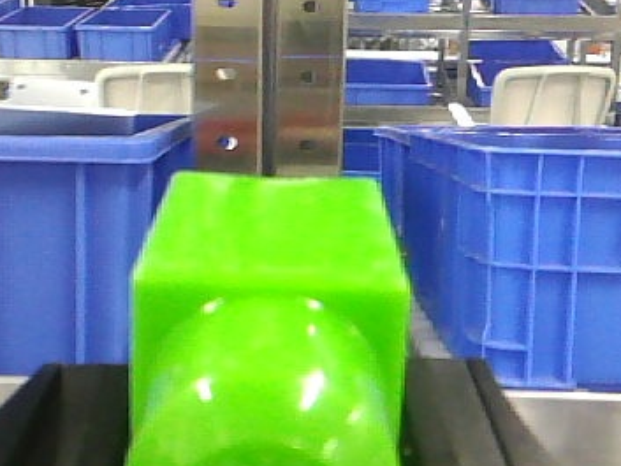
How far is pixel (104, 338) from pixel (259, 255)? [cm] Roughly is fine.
44
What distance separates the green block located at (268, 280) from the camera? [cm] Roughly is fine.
9
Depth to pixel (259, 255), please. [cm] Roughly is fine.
10
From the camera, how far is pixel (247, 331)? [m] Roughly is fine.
0.09
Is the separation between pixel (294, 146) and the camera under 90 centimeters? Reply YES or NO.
YES
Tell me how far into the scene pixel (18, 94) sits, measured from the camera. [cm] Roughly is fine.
58
